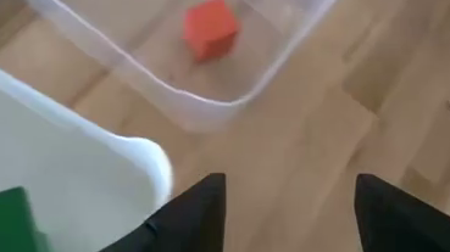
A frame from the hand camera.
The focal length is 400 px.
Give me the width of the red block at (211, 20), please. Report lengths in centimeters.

Approximately 4.0 centimetres

